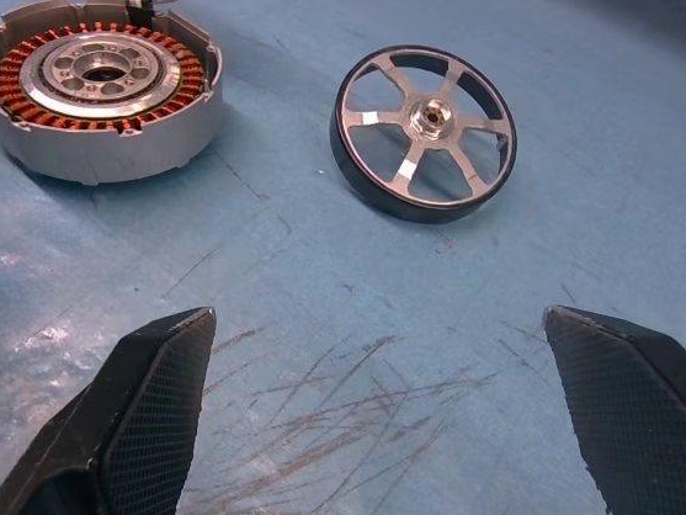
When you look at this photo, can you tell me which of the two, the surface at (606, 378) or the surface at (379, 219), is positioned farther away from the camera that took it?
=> the surface at (379, 219)
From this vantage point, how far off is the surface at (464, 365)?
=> 178 millimetres.
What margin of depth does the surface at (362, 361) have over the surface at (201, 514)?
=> Around 38 millimetres deeper.
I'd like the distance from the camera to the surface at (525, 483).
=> 156 millimetres from the camera.
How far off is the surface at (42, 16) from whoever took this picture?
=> Close to 206 millimetres.
